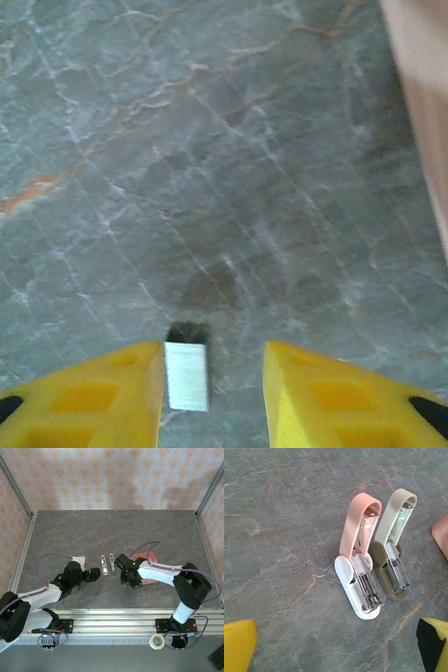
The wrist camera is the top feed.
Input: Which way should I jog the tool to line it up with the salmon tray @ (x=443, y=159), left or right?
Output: The answer is right.
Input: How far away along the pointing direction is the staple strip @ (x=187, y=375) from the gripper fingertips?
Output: 11 millimetres.
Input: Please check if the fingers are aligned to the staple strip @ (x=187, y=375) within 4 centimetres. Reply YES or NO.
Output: YES
